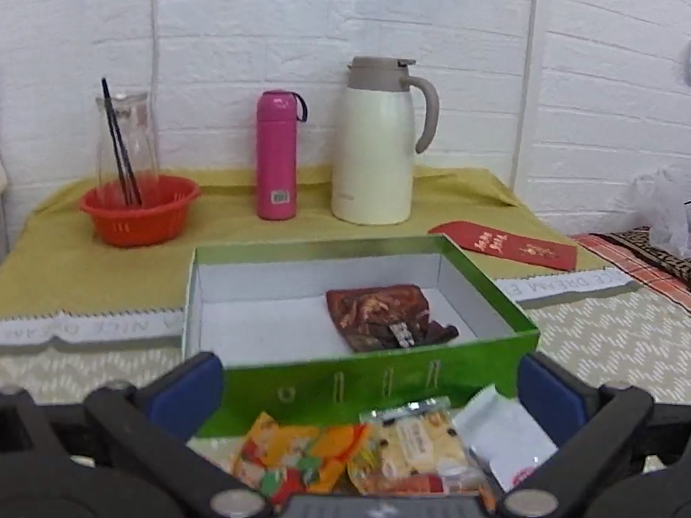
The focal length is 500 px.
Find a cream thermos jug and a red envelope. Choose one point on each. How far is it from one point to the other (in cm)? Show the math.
Cream thermos jug: pixel (382, 142), depth ≈ 74.5 cm
Red envelope: pixel (506, 244), depth ≈ 73.2 cm
Difference across the image ≈ 24.0 cm
Depth difference = 74.5 - 73.2 = 1.3 cm
Distance = √(difference across the image² + depth difference²) = √(24.0² + 1.3²) = 24.0 cm
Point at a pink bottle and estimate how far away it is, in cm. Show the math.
Location: (277, 154)
Edge pixels: (281, 90), (281, 220)
Size in the image = 220 - 90 = 130 px
Real size ≈ 20.2 cm
Distance = focal length × real size / size in the image = 500 × 20.2 / 130 = 77.7 cm
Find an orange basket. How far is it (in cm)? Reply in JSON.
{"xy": [140, 216], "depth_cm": 59.5}
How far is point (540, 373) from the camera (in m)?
0.126
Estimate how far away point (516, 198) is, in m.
0.956
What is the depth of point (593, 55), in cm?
93.5
